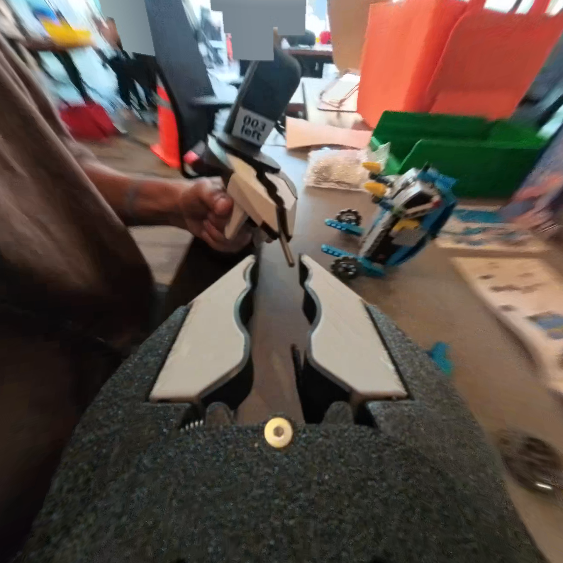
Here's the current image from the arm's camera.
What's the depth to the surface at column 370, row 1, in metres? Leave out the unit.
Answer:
0.770
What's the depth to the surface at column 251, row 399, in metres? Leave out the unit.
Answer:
0.211
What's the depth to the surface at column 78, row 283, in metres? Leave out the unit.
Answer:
0.212
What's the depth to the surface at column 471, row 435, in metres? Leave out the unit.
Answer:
0.054
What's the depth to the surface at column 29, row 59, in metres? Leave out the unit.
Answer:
2.503
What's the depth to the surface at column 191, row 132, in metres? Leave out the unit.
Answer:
1.052
